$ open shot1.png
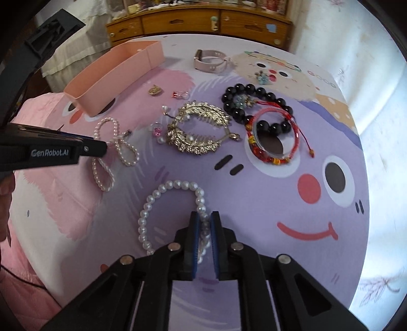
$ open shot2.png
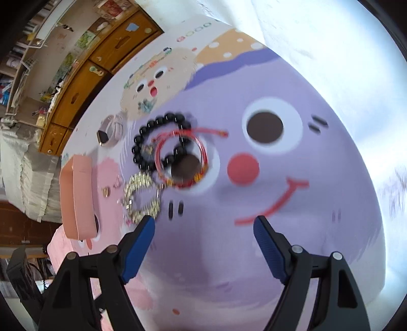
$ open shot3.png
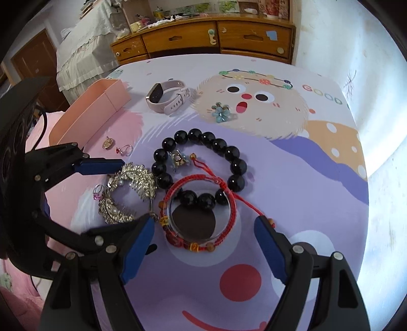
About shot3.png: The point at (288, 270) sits 5.7 cm from the camera.
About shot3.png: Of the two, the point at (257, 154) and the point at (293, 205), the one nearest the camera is the point at (293, 205).
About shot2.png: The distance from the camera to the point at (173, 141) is 19.3 cm.
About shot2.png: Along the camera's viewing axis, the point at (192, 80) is 19.7 cm out.
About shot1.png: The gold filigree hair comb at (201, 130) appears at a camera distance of 16.7 cm.
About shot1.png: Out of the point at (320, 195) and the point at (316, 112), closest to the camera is the point at (320, 195).
